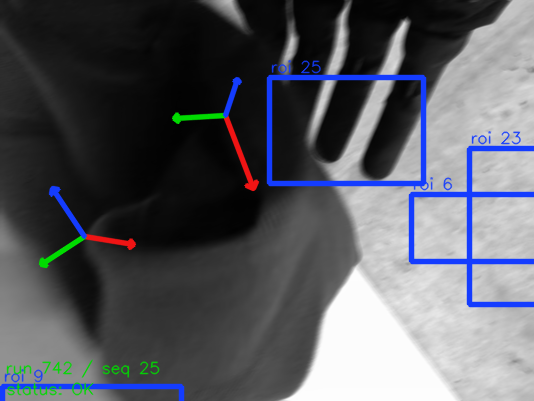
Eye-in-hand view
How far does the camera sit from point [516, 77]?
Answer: 21.2 in
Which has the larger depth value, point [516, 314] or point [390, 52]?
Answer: point [390, 52]
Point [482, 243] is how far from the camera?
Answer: 20.9 in
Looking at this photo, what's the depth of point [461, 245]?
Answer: 21.4 in
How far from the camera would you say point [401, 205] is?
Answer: 23.2 in
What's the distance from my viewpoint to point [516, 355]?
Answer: 19.6 in
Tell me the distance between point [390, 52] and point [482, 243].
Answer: 15.1 in
